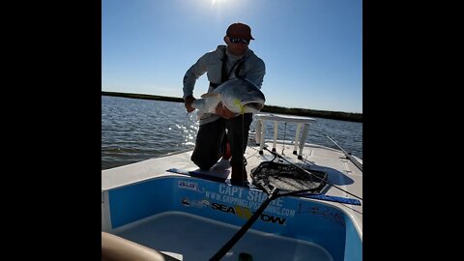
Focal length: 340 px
the white long-sleeve shirt located at (216, 69) est. width: 58 centimetres
the sea tow logo located at (246, 213) vs the white long-sleeve shirt located at (216, 69) nearer: the sea tow logo
the sea tow logo located at (246, 213) long side: 52 centimetres
the baseball cap located at (239, 31) range from camera: 266 centimetres
